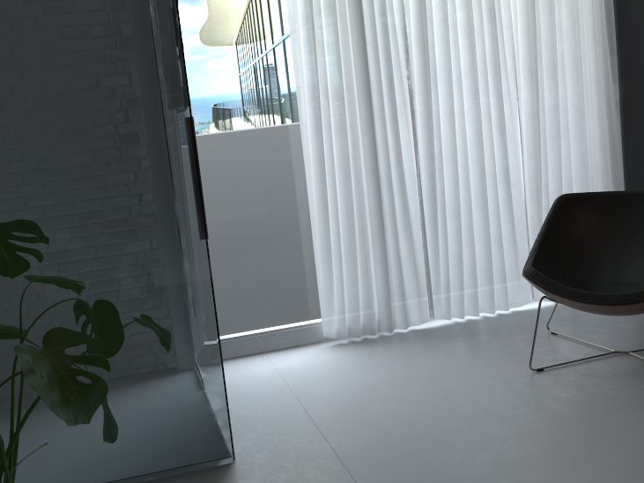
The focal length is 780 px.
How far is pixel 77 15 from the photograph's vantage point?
2521mm

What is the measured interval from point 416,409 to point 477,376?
42 cm

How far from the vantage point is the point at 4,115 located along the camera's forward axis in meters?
2.51

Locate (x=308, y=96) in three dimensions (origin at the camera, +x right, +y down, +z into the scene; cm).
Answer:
(-7, -74, 395)

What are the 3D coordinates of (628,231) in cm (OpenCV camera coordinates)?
(145, -5, 376)

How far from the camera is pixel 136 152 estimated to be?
8.65ft

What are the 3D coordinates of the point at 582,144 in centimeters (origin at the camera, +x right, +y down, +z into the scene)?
(144, -53, 435)

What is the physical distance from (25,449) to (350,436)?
1.18 meters

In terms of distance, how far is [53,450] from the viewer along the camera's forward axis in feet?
8.89

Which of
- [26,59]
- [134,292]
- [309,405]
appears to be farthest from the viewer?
[309,405]

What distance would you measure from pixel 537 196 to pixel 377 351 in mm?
1257

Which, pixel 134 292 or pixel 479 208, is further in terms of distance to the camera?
pixel 479 208

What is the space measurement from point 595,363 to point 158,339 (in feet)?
6.39

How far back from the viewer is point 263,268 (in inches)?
162

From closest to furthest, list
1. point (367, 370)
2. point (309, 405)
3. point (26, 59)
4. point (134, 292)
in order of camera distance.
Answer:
point (26, 59) → point (134, 292) → point (309, 405) → point (367, 370)

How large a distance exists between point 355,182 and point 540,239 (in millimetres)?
964

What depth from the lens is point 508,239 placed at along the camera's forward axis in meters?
4.34

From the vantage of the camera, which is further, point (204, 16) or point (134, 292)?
point (204, 16)

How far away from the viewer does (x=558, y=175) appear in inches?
171

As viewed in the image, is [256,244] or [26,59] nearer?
[26,59]

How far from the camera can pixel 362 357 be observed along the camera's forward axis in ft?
12.8

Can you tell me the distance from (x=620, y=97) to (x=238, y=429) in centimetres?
282

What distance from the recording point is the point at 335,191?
4014 mm
